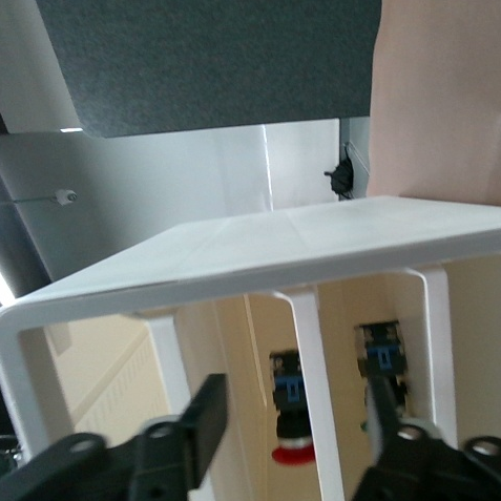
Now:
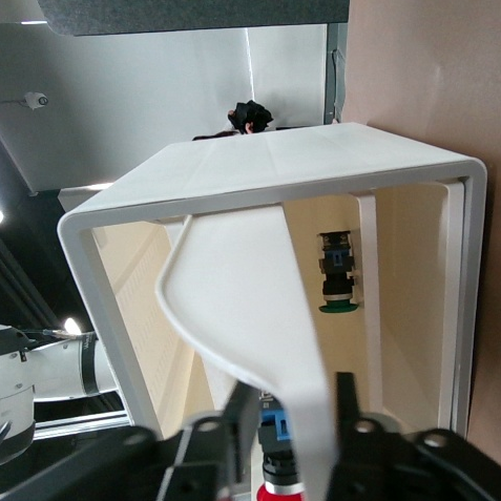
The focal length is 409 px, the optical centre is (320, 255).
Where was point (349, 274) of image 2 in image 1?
[399, 379]
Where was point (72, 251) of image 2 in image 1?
[9, 362]
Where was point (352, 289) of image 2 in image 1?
[404, 399]
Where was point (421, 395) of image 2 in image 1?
out of view
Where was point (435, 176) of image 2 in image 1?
out of view
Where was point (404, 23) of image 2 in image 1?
[444, 80]
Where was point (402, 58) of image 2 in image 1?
[443, 118]
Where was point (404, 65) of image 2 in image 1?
[447, 125]
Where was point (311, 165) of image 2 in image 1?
[351, 234]
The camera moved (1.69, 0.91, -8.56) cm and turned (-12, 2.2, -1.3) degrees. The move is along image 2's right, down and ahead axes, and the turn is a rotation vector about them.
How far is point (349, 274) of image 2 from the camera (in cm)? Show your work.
Same point in image 1: (399, 379)
Lens distortion: small
Corrected for the turn = (399, 379) rotated by (12, -2.2, 1.3) degrees = (378, 291)
Shift in x = 378 − 349 = 29 px
Pixels from centre = 378 − 320 = 58 px
Depth = (focal length × move right − pixels from centre × move ahead) / shift = (409 × 1.69 − 58 × (-8.56)) / 29 = (691.21 − (-496.48)) / 29 = 1187.69 / 29 = 41.0 cm
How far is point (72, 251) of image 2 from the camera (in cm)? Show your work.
Same point in image 1: (9, 362)
Lens distortion: small
Corrected for the turn = (9, 362) rotated by (12, -2.2, 1.3) degrees = (-8, 269)
Shift in x = -8 − 72 = -80 px
Pixels from centre = -8 − 320 = -328 px
Depth = (focal length × move right − pixels from centre × move ahead) / shift = (409 × 1.69 − (-328) × (-8.56)) / (-80) = (691.21 − 2807.68) / (-80) = -2116.47 / (-80) = 26.5 cm
